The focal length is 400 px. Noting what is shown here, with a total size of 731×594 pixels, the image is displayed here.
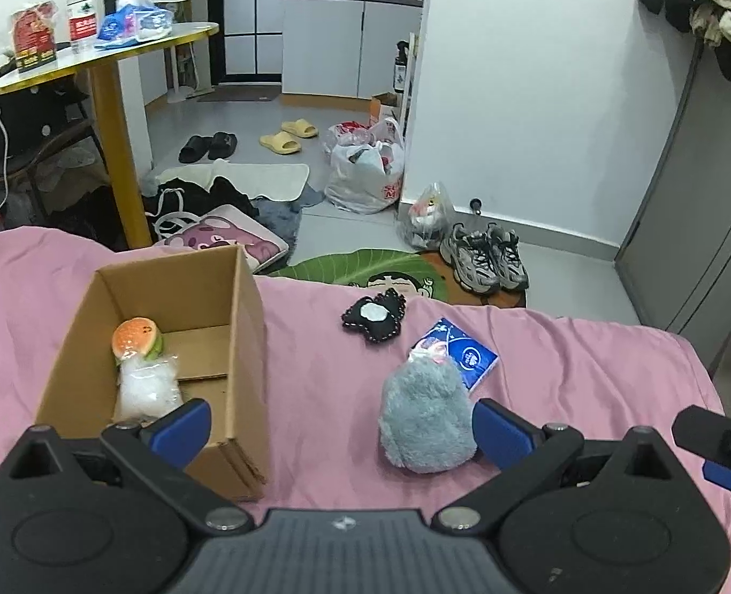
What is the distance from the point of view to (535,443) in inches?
3.72

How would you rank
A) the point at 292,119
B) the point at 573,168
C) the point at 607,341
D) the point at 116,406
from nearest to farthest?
the point at 116,406
the point at 607,341
the point at 573,168
the point at 292,119

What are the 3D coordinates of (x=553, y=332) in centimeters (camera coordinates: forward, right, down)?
(42.6, 22.0, 4.0)

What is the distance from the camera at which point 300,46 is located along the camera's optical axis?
2051 millimetres

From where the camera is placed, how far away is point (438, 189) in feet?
3.897

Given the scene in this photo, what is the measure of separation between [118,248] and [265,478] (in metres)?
1.066

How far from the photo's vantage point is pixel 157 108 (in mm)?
2250

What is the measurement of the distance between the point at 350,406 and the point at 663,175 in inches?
55.85

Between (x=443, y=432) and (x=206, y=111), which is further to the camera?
(x=206, y=111)

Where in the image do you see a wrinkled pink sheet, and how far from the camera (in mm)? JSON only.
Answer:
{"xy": [17, 334], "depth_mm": 344}

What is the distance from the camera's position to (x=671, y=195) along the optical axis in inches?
40.91

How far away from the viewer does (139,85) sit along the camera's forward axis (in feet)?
4.267

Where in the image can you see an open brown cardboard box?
(246,334)

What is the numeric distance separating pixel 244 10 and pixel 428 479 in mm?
3131

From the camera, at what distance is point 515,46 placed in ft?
3.168

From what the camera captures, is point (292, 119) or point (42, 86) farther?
point (292, 119)

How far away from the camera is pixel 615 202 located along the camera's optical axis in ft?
4.096

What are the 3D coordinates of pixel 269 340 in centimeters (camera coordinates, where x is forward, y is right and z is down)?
(39.0, -9.6, 4.3)

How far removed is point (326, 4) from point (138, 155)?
1.387 meters

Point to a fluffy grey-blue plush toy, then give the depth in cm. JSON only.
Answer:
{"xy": [423, 421], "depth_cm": 26.7}
